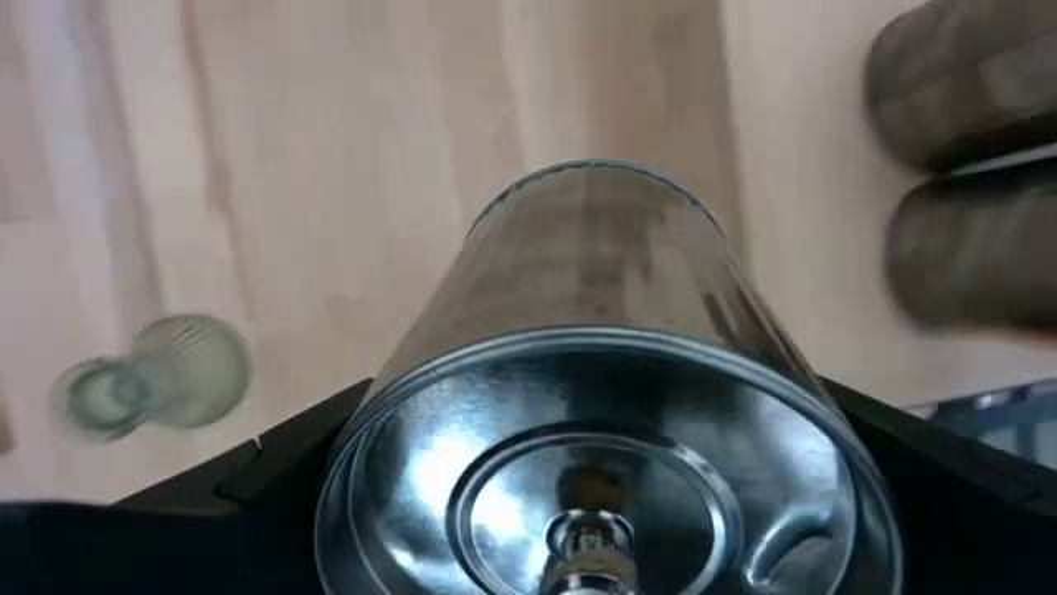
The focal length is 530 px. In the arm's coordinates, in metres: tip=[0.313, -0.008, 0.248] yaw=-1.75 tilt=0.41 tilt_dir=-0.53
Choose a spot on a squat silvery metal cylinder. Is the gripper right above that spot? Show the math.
Squat silvery metal cylinder: at (603, 415)
Spot straight below the gripper: (584, 391)
Error right in the image ≈ -0.006 m (as if seen from straight overhead; perspective puts the point's pixel right of the landing spot)
Error up in the image ≈ 0.002 m
Image right, in the arm's axes = (cos(yaw), sin(yaw)) = (cos(-1.75), sin(-1.75)) = (-0.178, -0.984)
Image up, in the arm's axes = (-sin(yaw), cos(yaw)) = (0.984, -0.178)
Move = error right × image right + error up × image up = -0.006 × (-0.178, -0.984) + 0.002 × (0.984, -0.178) = (0.003, 0.006) m
Target = tip + move = (0.313, -0.008) + (0.003, 0.006) = (0.316, -0.002) m
Distance to move = √(0.003² + 0.006²) = 0.007 m
Lined up (within 0.02 m)? 0.007 < 0.02, so yes
